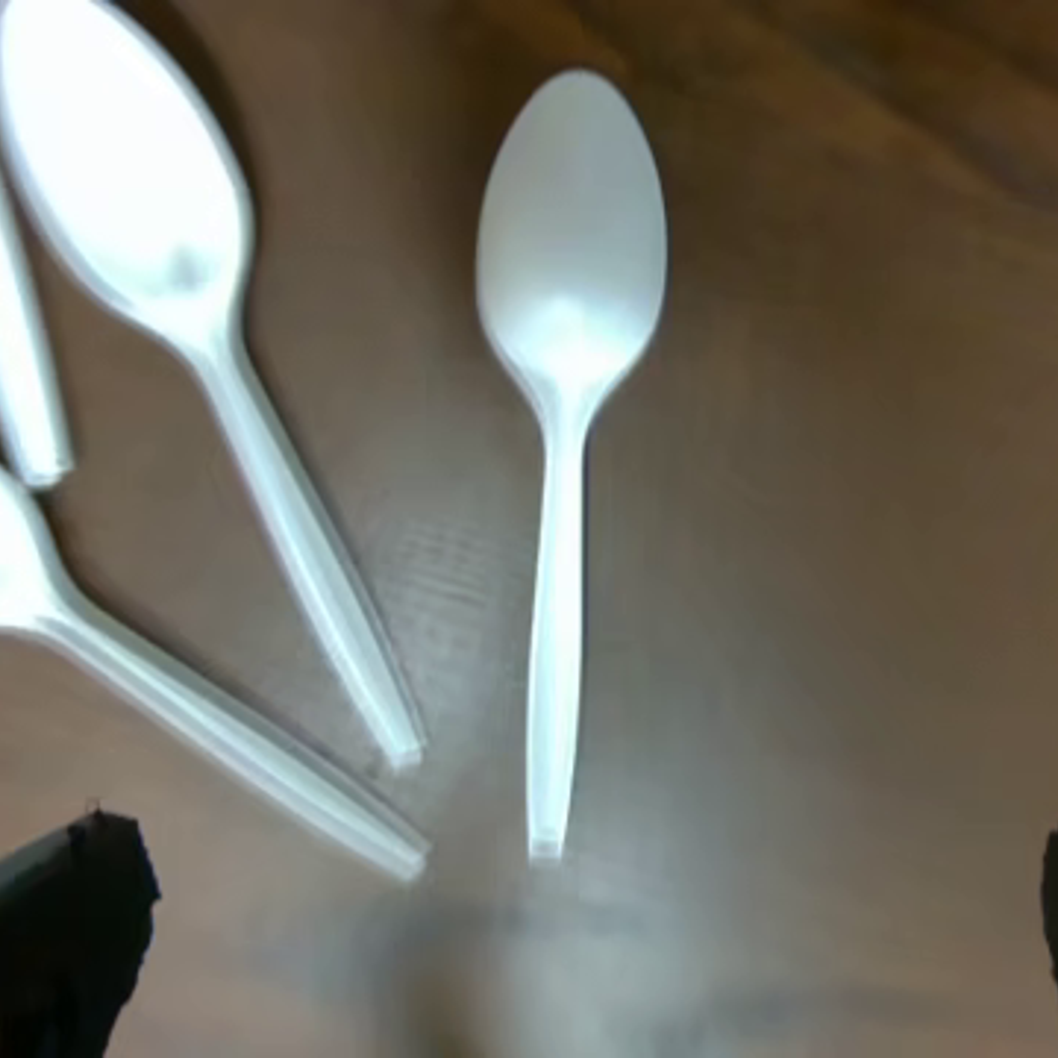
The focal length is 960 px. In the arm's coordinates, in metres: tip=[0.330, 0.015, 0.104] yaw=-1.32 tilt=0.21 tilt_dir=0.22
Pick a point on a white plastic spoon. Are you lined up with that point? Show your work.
White plastic spoon: pixel (119, 160)
Going straight down, the gripper lands at: (579, 555)
Error right in the image ~ -0.088 m
Error up in the image ~ 0.079 m
Image right, in the arm's axes = (cos(yaw), sin(yaw)) = (cos(-1.32), sin(-1.32)) = (0.248, -0.969)
Image up, in the arm's axes = (-sin(yaw), cos(yaw)) = (0.969, 0.248)
Move = error right * image right + error up * image up = -0.088 * (0.248, -0.969) + 0.079 * (0.969, 0.248) = (0.055, 0.105) m
Goal = tip + move = (0.330, 0.015) + (0.055, 0.105) = (0.385, 0.120) m
Length of the move = sqrt(0.055**2 + 0.105**2) = 0.119 m
Lined up (within 0.02 m)? 0.119 >= 0.02, so no
